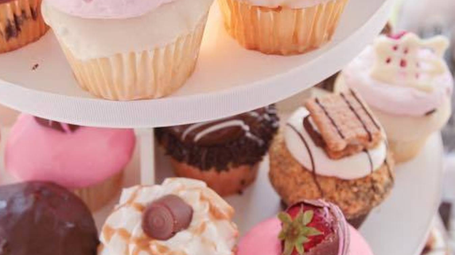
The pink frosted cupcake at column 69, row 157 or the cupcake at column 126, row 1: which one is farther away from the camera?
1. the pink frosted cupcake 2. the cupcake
1

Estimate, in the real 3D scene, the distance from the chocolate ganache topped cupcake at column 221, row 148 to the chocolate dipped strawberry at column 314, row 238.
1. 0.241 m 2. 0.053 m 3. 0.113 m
3

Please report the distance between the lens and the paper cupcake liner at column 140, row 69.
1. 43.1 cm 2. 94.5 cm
1

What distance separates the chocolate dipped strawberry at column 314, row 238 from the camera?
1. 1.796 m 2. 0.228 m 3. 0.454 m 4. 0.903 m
3

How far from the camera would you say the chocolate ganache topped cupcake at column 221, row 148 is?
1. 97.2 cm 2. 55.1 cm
2

